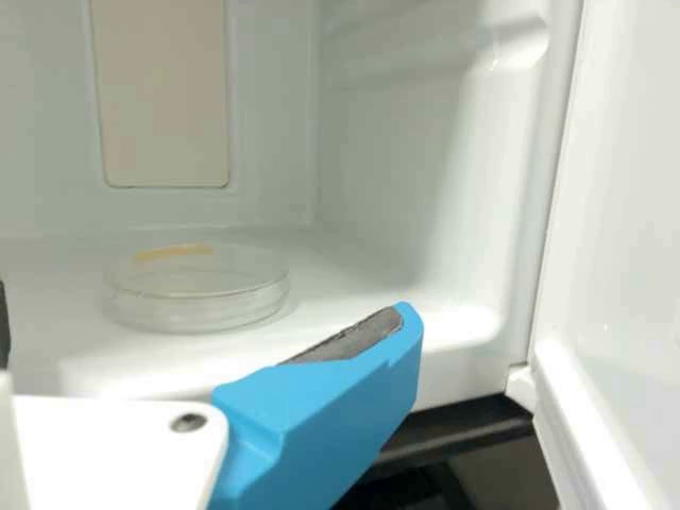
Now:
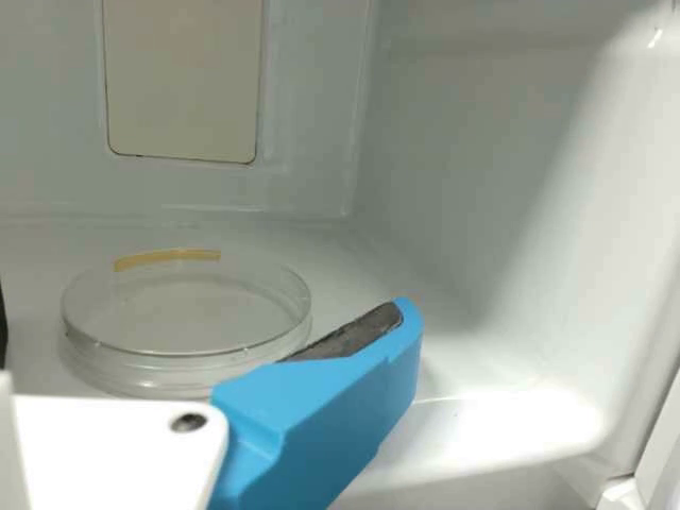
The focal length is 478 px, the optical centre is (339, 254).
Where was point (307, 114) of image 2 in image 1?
[270, 143]
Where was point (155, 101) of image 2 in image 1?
[144, 140]
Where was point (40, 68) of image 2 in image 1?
[48, 118]
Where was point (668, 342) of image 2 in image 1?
[530, 251]
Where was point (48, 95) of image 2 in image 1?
[54, 140]
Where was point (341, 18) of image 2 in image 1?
[291, 67]
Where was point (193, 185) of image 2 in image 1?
[178, 208]
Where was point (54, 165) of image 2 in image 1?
[59, 198]
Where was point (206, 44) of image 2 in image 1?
[184, 92]
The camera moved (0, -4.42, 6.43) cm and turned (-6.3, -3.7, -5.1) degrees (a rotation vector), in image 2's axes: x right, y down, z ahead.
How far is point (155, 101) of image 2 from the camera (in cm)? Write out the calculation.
Same point in image 1: (144, 140)
Lens distortion: small
With the camera's turn undone = (144, 140) rotated by (6.3, 3.7, 5.1) degrees = (186, 70)
Parallax in x = 186 − 155 = 31 px
Pixels from centre = 186 − 339 = -153 px
Depth = (focal length × move right − pixels from centre × move ahead) ÷ parallax = (478 × 0 − (-153) × 6.43) ÷ 31 = (0 − (-983.79)) ÷ 31 = 983.79 ÷ 31 = 31.7 cm
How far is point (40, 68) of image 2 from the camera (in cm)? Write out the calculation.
Same point in image 1: (48, 118)
Lens distortion: small
With the camera's turn undone = (48, 118) rotated by (6.3, 3.7, 5.1) degrees = (93, 41)
Parallax in x = 93 − 40 = 53 px
Pixels from centre = 93 − 339 = -246 px
Depth = (focal length × move right − pixels from centre × move ahead) ÷ parallax = (478 × 0 − (-246) × 6.43) ÷ 53 = (0 − (-1581.78)) ÷ 53 = 1581.78 ÷ 53 = 29.8 cm
